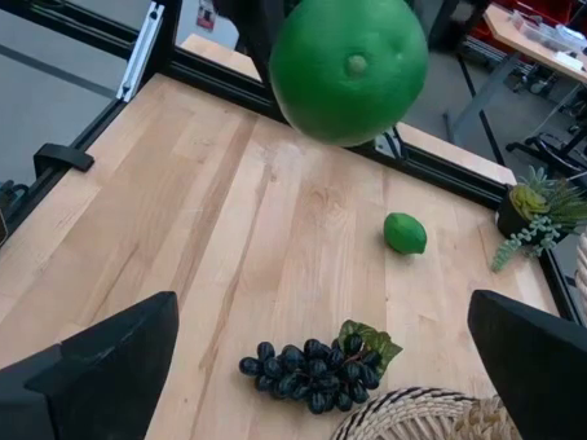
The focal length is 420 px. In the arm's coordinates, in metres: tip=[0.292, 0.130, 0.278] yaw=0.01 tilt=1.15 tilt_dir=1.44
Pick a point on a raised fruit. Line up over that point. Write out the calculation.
Raised fruit: pixel (348, 65)
Going straight down, the gripper lands: below the picture
Offset right in the picture ≈ 0.003 m
Offset up in the picture ≈ 0.083 m
Picture right, in the arm's axes = (cos(yaw), sin(yaw)) = (cos(0.01), sin(0.01)) = (1.000, 0.010)
Picture up, in the arm's axes = (-sin(yaw), cos(yaw)) = (-0.010, 1.000)
Move = offset right × picture right + offset up × picture up = 0.003 × (1.000, 0.010) + 0.083 × (-0.010, 1.000) = (0.002, 0.083) m
New position = tip + move = (0.292, 0.130) + (0.002, 0.083) = (0.294, 0.213) m
Distance to move = √(0.002² + 0.083²) = 0.083 m
Lined up to begin with (within 0.02 m)? 0.083 ≥ 0.02, so no
